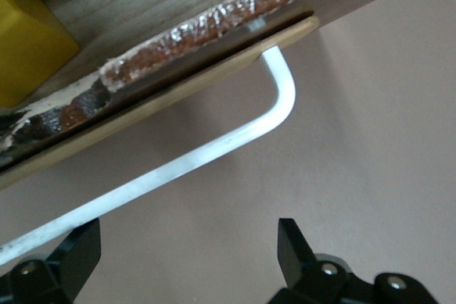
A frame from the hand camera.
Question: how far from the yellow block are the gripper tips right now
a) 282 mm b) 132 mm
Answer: b

